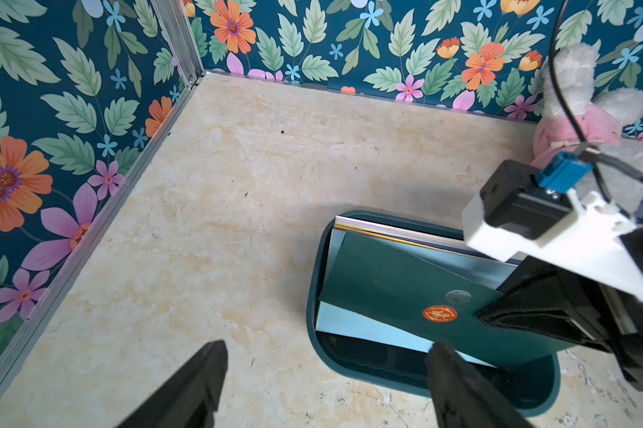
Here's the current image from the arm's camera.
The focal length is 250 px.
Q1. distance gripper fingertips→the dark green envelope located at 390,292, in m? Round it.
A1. 0.13

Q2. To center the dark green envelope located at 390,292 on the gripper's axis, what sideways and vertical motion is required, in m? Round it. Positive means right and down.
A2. 0.05, 0.07

